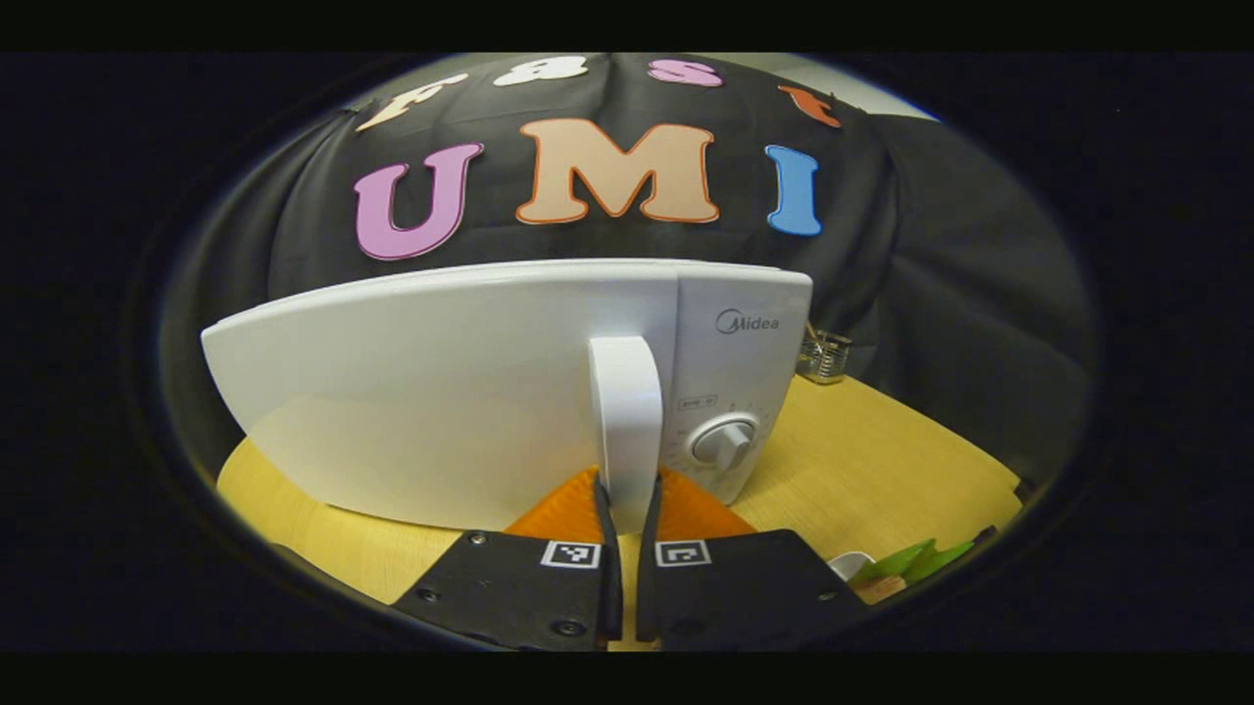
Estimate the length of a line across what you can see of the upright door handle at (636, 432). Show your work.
Actual span: about 2.1 cm
Edge pixels: (600, 435), (662, 430)
Span in pixels = sqrt((662 - 600)^2 + (435 - 430)^2) = 62 px
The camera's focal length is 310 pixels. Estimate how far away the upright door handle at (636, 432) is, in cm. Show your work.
Distance = focal length * actual span / span in pixels = 310 * 2.1 / 62 = 10.5 cm
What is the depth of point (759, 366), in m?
0.144
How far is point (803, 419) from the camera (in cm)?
39.4
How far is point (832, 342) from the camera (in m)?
0.530
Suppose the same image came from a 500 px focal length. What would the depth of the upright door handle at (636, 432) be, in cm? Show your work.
Distance = focal length * actual span / span in pixels = 500 * 2.1 / 62 = 16.9 cm
